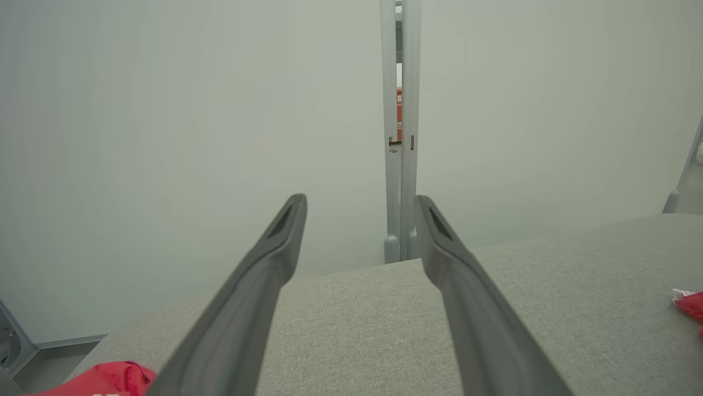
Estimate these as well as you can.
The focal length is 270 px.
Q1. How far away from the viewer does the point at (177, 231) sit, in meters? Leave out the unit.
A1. 0.607

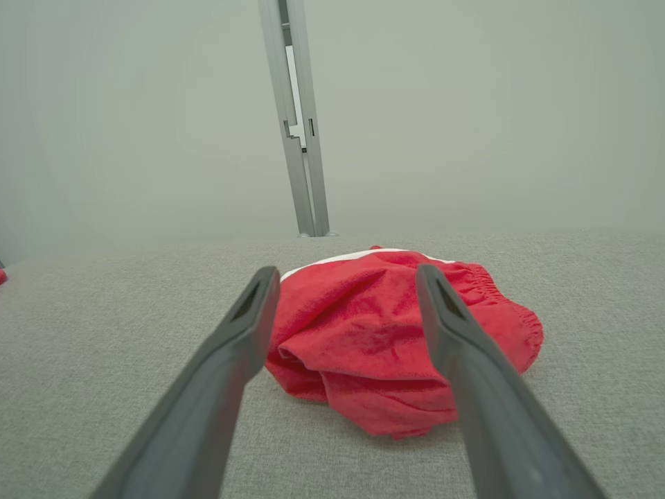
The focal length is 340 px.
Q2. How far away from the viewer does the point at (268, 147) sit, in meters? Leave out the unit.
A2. 0.748

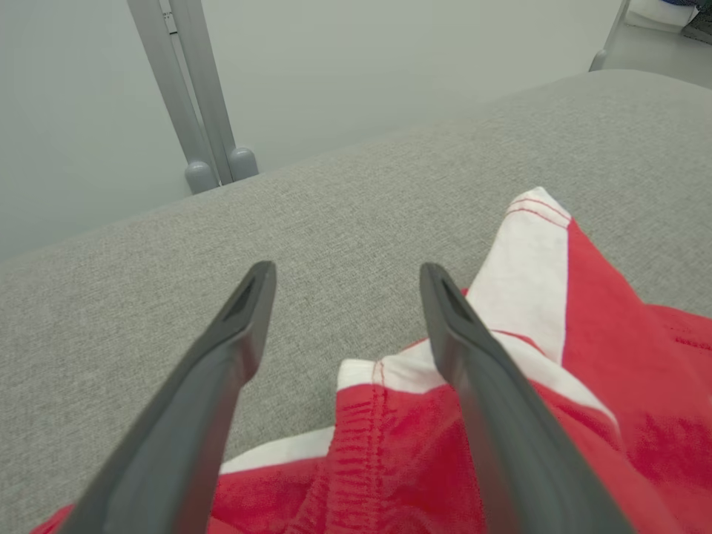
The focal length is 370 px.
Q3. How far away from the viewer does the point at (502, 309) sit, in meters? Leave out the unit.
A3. 0.141

